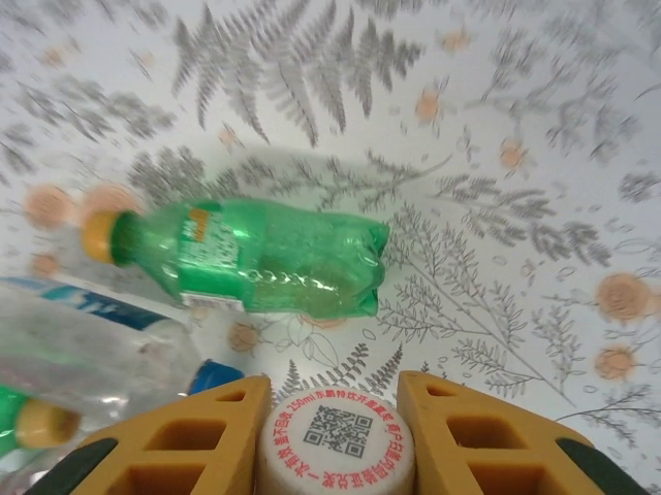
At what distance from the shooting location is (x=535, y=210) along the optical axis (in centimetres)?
24.1

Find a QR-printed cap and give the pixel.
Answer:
(336, 454)

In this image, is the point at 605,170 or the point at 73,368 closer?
the point at 73,368

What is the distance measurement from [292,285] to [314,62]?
0.474 feet

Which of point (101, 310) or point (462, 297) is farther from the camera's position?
point (462, 297)

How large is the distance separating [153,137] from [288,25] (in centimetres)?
11.1

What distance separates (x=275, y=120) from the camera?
253 millimetres

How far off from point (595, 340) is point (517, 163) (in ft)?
0.375

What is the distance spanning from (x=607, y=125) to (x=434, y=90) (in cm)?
10.4

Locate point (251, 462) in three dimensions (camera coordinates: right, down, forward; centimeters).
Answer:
(-1.1, 3.1, 5.8)

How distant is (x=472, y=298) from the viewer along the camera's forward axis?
243mm

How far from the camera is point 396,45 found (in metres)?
0.248

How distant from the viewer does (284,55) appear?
25.3 centimetres

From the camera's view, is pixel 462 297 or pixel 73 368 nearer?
pixel 73 368

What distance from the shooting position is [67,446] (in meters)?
0.224

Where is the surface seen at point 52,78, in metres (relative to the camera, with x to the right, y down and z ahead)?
(-0.183, -0.110, 0.263)

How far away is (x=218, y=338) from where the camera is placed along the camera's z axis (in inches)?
9.94

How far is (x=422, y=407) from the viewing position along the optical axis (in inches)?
2.90
